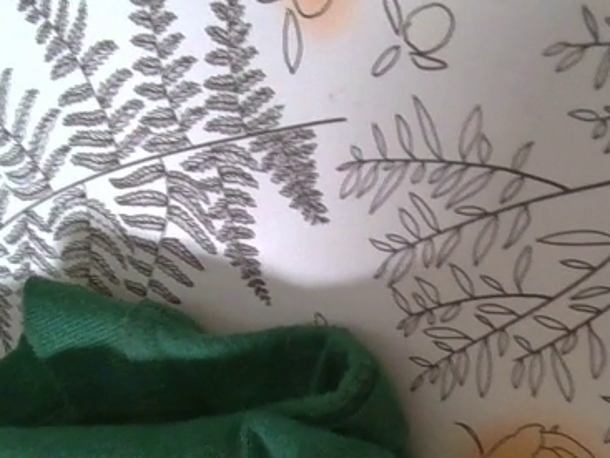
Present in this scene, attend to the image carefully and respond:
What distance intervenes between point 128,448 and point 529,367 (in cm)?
7.0

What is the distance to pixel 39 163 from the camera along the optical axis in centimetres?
14.7

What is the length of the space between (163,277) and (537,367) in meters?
0.074

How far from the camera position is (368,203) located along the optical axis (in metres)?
0.098

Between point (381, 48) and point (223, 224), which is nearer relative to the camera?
point (381, 48)

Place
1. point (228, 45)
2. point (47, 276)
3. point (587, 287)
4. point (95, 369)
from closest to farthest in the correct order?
point (587, 287), point (228, 45), point (95, 369), point (47, 276)

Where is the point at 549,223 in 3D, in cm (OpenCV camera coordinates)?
(3.1, -0.1, 8.2)

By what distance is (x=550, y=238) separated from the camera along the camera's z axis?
3.25 inches

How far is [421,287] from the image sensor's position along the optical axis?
9.5cm

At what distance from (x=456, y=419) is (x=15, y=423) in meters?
0.118

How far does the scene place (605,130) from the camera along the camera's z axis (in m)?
0.077

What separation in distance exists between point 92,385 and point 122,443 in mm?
21

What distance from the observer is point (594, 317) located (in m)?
0.081

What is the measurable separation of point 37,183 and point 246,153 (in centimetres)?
6.3

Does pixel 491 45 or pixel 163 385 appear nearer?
pixel 491 45

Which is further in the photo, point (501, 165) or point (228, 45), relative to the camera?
point (228, 45)

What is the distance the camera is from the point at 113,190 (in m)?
0.133

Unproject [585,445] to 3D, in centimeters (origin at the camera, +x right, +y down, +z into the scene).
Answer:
(3.8, 2.9, 8.4)

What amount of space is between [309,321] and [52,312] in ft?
0.192

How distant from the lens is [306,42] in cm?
10.0

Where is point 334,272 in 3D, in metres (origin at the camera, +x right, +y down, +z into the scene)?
(0.005, 0.007, 0.104)

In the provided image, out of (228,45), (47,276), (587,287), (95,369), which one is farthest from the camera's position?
(47,276)

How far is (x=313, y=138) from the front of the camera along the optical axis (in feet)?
0.335
